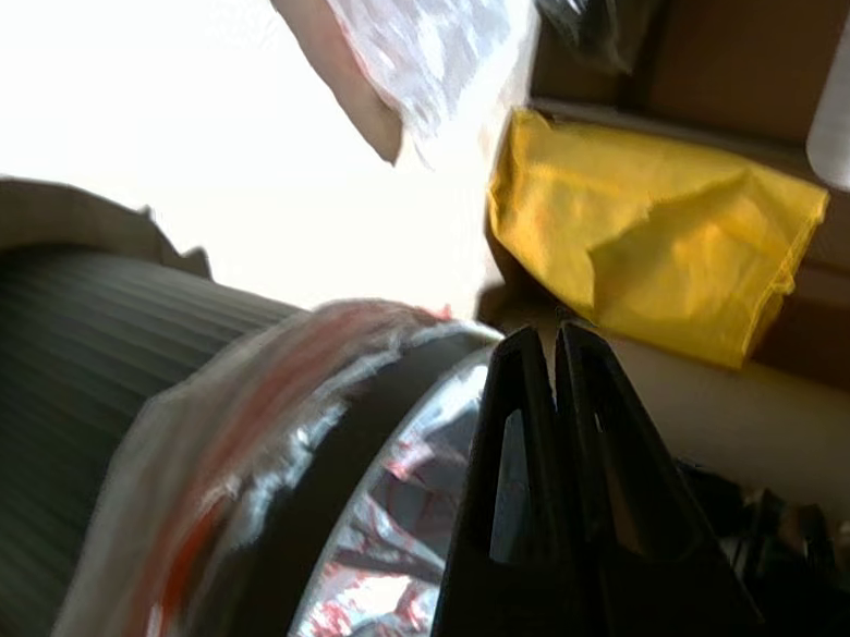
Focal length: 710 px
(1) Could a parallel gripper set to 0.4 metres close around the yellow tote bag near x=653, y=225?
Solution: Yes.
(2) For this image, determine the depth of the yellow tote bag near x=653, y=225. (Unit: metres)
Solution: Maybe 0.75 metres.
